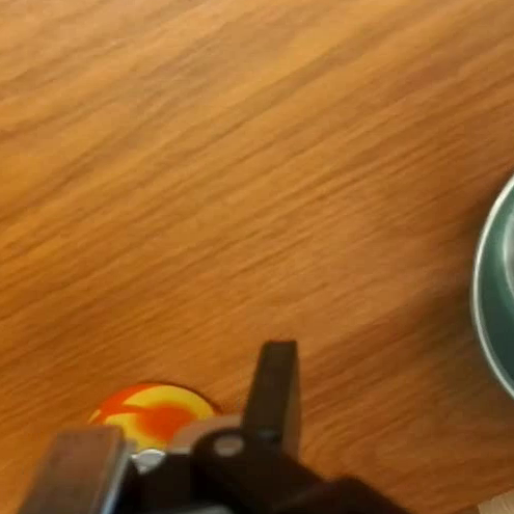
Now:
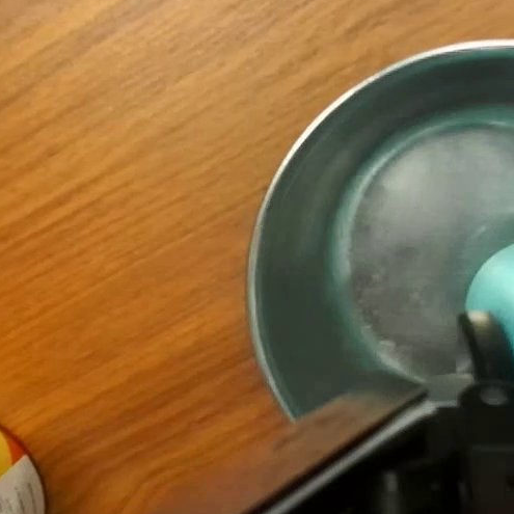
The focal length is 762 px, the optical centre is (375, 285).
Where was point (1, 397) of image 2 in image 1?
[202, 371]
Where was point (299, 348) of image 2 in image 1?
[494, 327]
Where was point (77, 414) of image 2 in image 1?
hidden
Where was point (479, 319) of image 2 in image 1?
moved
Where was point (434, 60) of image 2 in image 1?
out of view
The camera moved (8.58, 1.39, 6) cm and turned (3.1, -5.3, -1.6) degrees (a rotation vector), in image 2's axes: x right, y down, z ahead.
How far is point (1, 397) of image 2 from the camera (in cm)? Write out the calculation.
Same point in image 1: (202, 371)
Lens distortion: small
Corrected for the turn = (202, 371) rotated by (-3.1, 5.3, 1.6) degrees = (271, 407)
Shift in x = 271 - 1 = 270 px
Pixels from centre = 271 - 375 = -104 px
Depth = (focal length × move right - pixels from centre × move ahead) / shift = (762 × 8.58 - (-104) × 6) / 270 = (6537.96 - (-624)) / 270 = 7161.96 / 270 = 26.5 cm
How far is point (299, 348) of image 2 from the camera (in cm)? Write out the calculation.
Same point in image 1: (494, 327)
Lens distortion: small
Corrected for the turn = (494, 327) rotated by (-3.1, 5.3, 1.6) degrees = (566, 374)
Shift in x = 566 - 299 = 267 px
Pixels from centre = 566 - 375 = 191 px
Depth = (focal length × move right - pixels from centre × move ahead) / shift = (762 × 8.58 - 191 × 6) / 267 = (6537.96 - 1146) / 267 = 5391.96 / 267 = 20.2 cm
